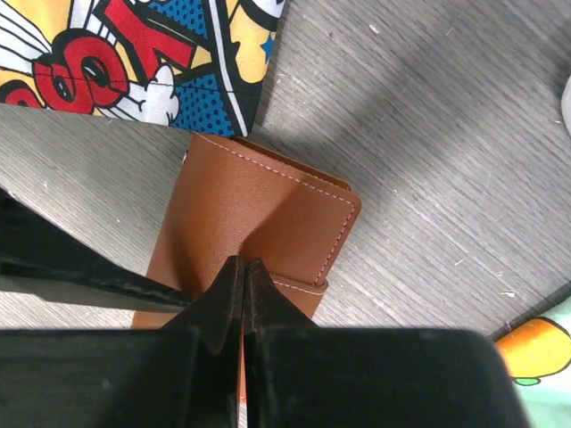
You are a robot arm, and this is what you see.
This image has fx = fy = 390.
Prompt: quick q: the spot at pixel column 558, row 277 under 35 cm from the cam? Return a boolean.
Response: True

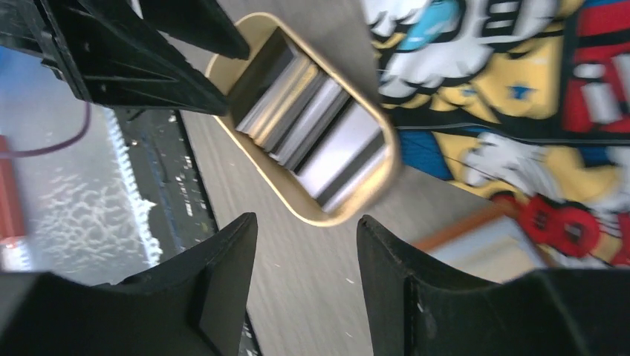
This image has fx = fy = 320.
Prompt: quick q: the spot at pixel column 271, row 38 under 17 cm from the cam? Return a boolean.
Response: False

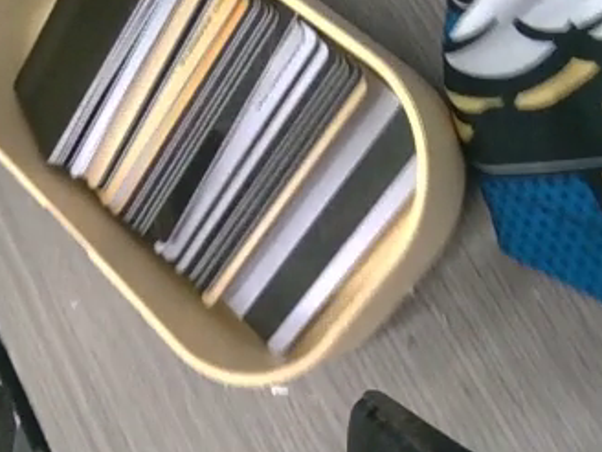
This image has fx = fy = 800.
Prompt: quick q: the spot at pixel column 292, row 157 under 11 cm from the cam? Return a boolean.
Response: False

